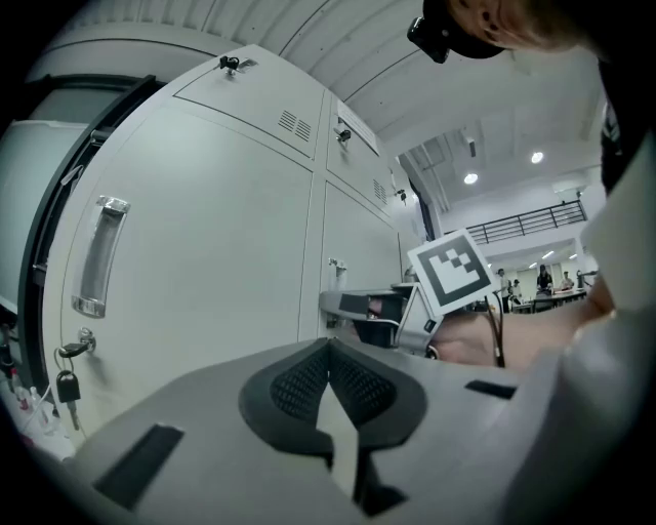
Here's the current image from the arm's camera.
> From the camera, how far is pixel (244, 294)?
About 15.0 cm.
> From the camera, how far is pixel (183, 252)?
About 11.6 cm.
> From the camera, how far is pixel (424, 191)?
About 468.4 cm.
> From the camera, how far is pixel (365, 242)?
About 31.3 cm.
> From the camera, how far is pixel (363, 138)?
About 42.9 cm.
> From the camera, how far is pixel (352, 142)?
About 37.5 cm.
